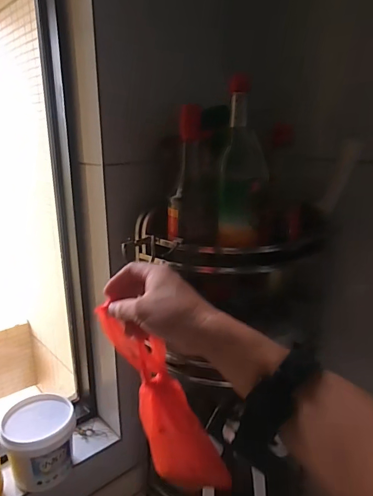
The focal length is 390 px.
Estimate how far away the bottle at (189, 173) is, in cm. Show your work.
Edge pixels: (183, 104), (188, 242)
True size ≈ 22.4 cm
Size in pixels = √((188 - 183)² + (242 - 104)²) = 138 px
Depth = focal length × true size / size in pixels = 390 × 22.4 / 138 = 63.3 cm
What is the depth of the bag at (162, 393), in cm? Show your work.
Edge pixels: (106, 301), (201, 489)
True size ≈ 25.4 cm
Size in pixels = √((201 - 106)² + (489 - 301)²) = 211 px
Depth = focal length × true size / size in pixels = 390 × 25.4 / 211 = 46.9 cm
